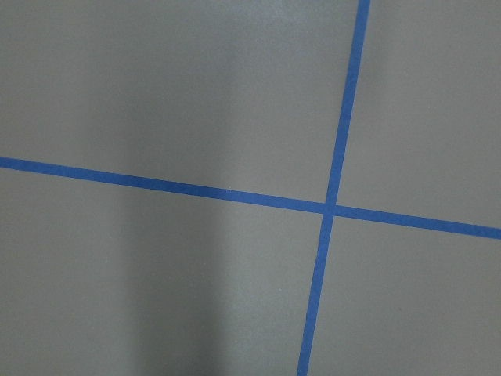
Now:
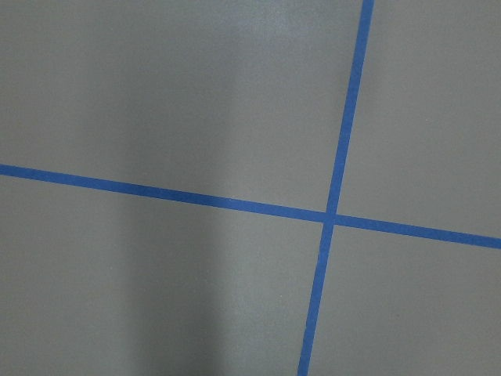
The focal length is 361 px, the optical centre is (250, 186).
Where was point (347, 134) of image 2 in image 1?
[347, 122]
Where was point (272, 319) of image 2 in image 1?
[271, 313]
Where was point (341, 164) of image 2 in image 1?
[341, 154]
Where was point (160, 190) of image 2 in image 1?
[155, 182]
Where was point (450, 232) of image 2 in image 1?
[453, 222]
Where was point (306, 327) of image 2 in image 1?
[306, 321]
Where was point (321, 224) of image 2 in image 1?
[320, 215]
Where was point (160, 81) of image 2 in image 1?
[153, 69]
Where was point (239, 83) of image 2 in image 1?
[235, 70]
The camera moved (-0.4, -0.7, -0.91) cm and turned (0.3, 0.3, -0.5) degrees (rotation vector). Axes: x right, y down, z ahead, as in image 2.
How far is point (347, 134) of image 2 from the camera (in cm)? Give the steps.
In image 1: (347, 122)
Lens distortion: small
Corrected for the turn = (347, 122) rotated by (-0.3, -0.3, 0.5) degrees = (345, 125)
Parallax in y = 125 − 134 = -9 px, too small to triangulate
Depth ≈ 34.3 cm
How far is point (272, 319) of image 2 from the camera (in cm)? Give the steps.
In image 1: (271, 313)
Lens distortion: small
Corrected for the turn = (271, 313) rotated by (-0.3, -0.3, 0.5) degrees = (268, 315)
Parallax in x = 268 − 272 = -4 px, too small to triangulate
Depth ≈ 36.0 cm
